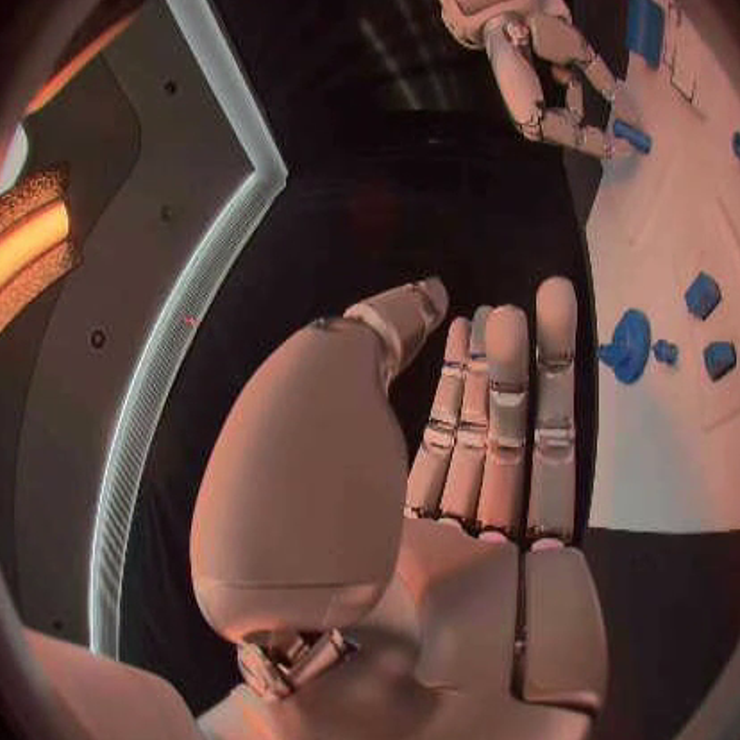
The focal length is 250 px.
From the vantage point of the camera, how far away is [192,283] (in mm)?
1208

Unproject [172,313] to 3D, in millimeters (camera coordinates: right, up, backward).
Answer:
(-1153, 263, -1132)

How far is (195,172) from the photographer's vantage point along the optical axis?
3.692ft

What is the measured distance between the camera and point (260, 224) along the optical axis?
1485mm

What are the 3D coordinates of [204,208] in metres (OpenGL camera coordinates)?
(-1.063, 0.819, -1.213)

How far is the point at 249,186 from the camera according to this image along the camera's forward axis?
1403mm

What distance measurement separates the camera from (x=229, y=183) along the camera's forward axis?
51.41 inches

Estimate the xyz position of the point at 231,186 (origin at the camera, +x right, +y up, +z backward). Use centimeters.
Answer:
(-95.2, 98.9, -131.8)

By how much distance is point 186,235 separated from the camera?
3.794 feet

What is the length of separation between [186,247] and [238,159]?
0.626 metres

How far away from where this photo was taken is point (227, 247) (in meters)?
1.354

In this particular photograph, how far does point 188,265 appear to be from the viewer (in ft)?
3.876

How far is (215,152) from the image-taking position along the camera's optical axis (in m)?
1.193
